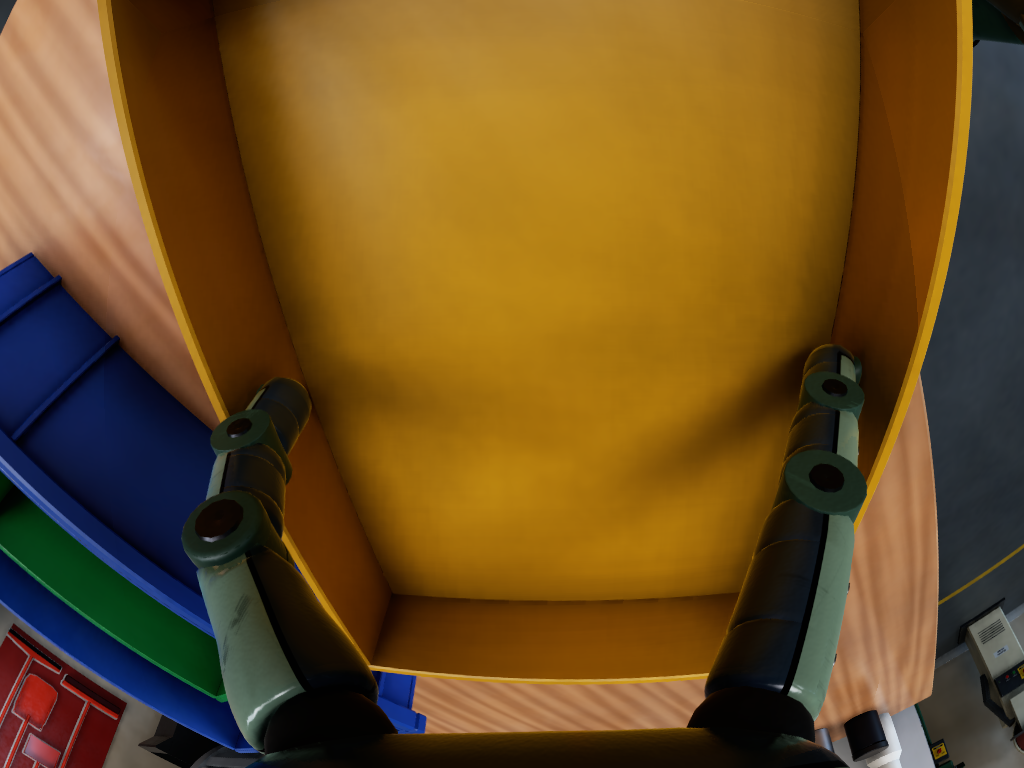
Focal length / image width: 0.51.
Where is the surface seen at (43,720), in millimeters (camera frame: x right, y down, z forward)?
(-3665, 2633, 2235)

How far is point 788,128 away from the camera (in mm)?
72

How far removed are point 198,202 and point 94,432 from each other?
244 millimetres

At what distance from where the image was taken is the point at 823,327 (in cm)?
9.1

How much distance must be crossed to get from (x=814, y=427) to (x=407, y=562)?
11.7 centimetres

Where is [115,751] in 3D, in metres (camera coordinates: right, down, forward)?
(-3.295, 3.054, 2.630)

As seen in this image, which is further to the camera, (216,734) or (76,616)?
(216,734)

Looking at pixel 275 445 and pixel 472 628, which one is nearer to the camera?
pixel 275 445

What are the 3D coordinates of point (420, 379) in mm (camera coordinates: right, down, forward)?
(-19, -1, 107)

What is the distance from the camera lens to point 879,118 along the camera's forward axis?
62mm

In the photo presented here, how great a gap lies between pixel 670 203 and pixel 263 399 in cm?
7.9

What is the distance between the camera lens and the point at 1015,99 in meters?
0.797

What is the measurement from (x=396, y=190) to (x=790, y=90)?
0.231ft

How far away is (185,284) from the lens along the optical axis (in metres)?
0.071

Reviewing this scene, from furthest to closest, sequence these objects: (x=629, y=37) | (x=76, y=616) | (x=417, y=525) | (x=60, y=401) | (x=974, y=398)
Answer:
(x=974, y=398) > (x=76, y=616) > (x=60, y=401) > (x=417, y=525) > (x=629, y=37)

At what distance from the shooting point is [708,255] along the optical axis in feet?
0.283

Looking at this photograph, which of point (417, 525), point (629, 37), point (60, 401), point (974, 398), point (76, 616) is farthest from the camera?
point (974, 398)

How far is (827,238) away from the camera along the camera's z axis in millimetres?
81

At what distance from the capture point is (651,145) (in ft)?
0.253

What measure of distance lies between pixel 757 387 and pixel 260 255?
0.344 ft

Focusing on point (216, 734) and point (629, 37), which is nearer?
point (629, 37)

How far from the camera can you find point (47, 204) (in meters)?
0.212

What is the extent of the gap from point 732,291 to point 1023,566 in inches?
156.93
